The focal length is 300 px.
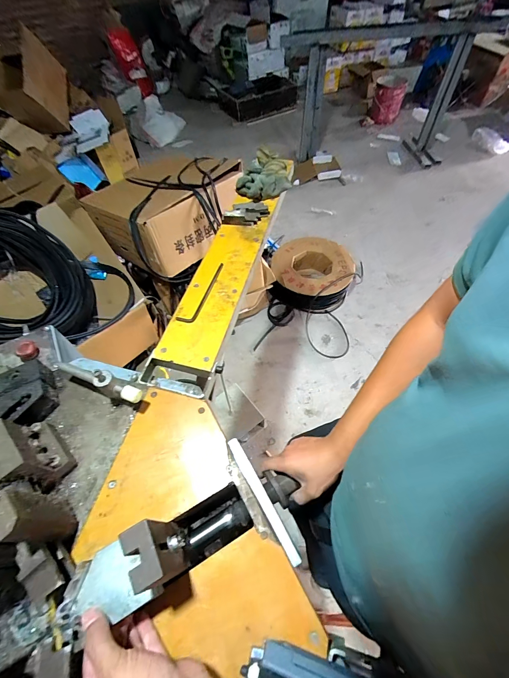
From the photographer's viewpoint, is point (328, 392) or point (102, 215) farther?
point (328, 392)

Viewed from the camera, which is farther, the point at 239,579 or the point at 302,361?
the point at 302,361

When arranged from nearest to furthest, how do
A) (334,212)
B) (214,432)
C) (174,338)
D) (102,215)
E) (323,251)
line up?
(214,432) < (174,338) < (102,215) < (323,251) < (334,212)

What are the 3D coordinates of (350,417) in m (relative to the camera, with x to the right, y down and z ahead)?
(0.149, 0.122, 0.458)

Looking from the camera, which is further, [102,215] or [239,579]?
[102,215]

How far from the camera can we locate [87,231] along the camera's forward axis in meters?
1.484

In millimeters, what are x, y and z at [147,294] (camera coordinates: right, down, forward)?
(-566, -239, 1575)

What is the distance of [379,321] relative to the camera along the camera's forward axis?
1.701 m

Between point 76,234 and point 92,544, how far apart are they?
143.5 centimetres

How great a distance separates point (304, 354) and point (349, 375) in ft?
0.831

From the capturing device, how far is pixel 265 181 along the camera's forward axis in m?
0.795

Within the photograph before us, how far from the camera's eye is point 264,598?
363mm

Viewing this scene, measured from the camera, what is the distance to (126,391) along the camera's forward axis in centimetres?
47.1

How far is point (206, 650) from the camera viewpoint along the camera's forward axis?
33.9 cm

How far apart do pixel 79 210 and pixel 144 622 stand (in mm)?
1678

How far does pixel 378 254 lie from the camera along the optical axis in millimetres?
1926

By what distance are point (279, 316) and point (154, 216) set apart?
88.3cm

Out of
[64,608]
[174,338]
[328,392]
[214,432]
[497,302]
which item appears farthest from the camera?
[328,392]

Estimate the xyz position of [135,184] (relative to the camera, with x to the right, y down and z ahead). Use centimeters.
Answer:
(-59.0, -76.6, 147.5)

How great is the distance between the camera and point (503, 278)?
8.12 inches

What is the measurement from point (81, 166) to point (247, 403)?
2.315m

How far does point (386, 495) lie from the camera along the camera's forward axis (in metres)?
0.256

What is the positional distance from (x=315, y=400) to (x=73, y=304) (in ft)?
3.835
